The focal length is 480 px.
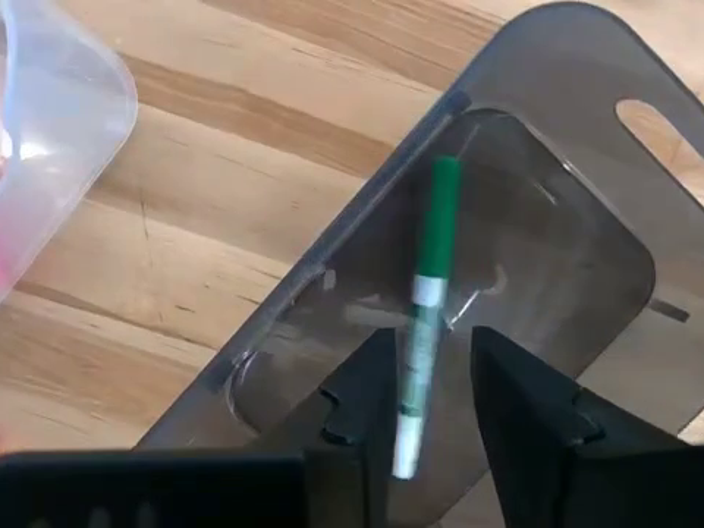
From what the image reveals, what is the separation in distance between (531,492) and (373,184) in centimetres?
14.3

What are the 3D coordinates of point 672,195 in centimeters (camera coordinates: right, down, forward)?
(13.6, -2.9, 19.1)

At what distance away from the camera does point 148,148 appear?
0.649 ft

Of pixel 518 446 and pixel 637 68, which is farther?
pixel 637 68

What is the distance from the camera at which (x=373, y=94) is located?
0.627ft

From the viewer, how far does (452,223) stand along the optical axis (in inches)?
7.37

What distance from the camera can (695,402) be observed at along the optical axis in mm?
208

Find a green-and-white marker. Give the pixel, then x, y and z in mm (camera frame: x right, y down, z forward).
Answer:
[423,317], at (29, 22, 190)

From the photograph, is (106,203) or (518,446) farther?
(106,203)

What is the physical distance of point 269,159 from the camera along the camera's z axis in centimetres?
19.7

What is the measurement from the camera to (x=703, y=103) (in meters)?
0.186

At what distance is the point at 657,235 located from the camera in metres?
0.193

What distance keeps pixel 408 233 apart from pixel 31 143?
0.155 metres

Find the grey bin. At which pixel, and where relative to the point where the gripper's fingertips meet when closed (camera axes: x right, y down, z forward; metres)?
(561, 263), offset (0.070, -0.019, 0.089)

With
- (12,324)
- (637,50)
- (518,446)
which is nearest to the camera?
(518,446)

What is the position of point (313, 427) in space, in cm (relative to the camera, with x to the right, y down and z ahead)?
(-0.5, 2.1, 6.3)

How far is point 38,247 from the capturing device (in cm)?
20.5

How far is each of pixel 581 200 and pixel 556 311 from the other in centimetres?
4.9

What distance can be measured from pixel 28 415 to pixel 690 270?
0.297 meters
